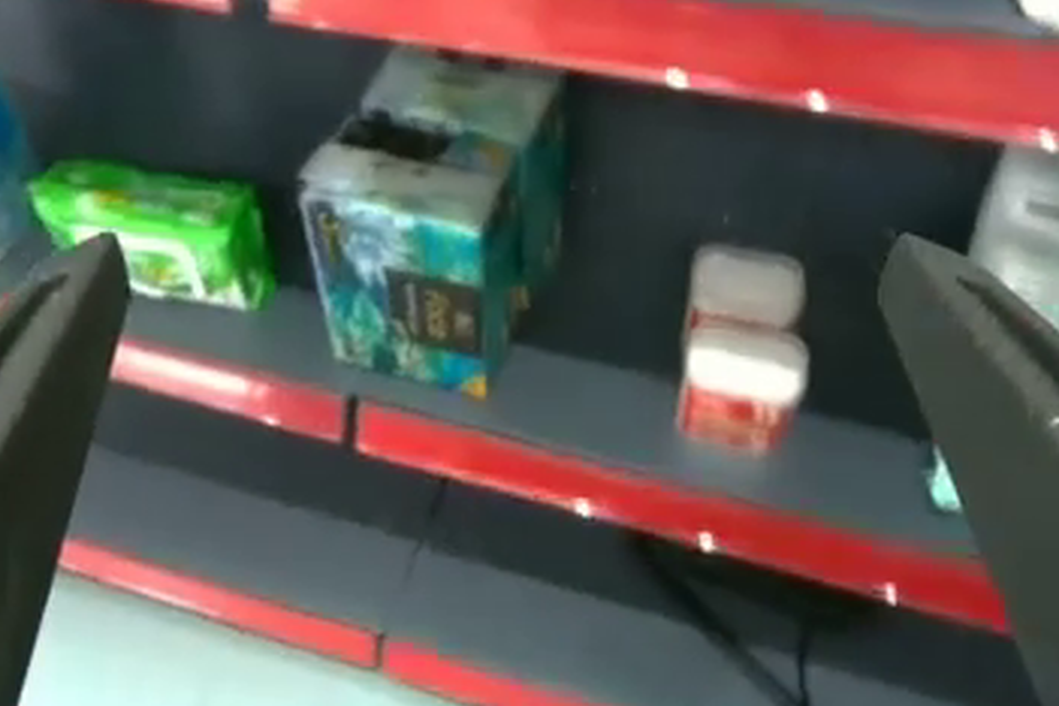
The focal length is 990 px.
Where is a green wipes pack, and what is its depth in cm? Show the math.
Position in the image: (185, 221)
Edge pixels: (38, 214), (267, 252)
Apparent size = sqrt((267 - 38)^2 + (252 - 214)^2) = 232 px
Real size: about 19.0 cm
Depth = focal length * real size / apparent size = 990 * 19.0 / 232 = 81.1 cm
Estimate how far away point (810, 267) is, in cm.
85.9
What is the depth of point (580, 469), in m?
0.74
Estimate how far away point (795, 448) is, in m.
0.75
